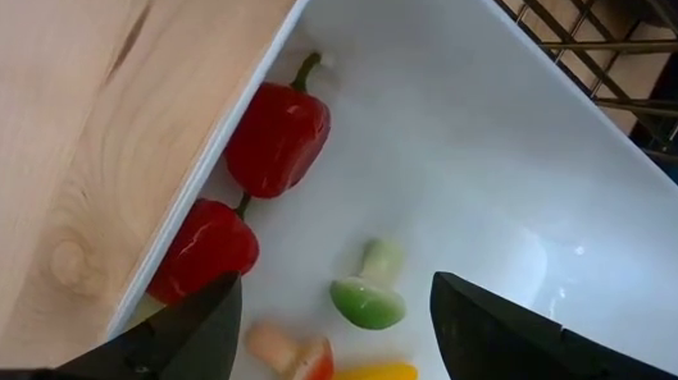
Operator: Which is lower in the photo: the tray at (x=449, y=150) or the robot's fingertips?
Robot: the robot's fingertips
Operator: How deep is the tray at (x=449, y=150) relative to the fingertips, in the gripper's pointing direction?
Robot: about 0.074 meters
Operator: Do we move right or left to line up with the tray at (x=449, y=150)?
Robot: right
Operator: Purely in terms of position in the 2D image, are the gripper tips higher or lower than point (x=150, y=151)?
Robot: lower
